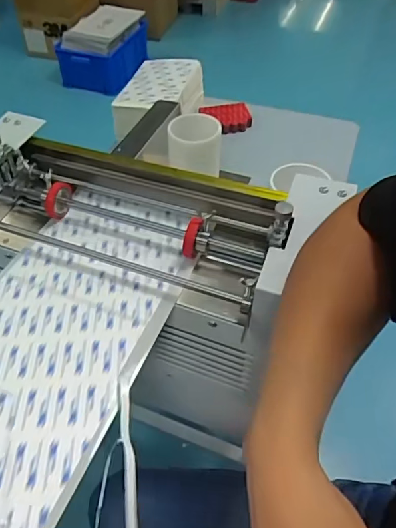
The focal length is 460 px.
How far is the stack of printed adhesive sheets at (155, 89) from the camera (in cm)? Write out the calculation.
Endpoints: (112, 109), (202, 73)
Actual size ≈ 21.7 cm
Apparent size = √((202 - 112)² + (109 - 73)²) = 97 px
Depth = focal length × actual size / apparent size = 460 × 21.7 / 97 = 102.9 cm
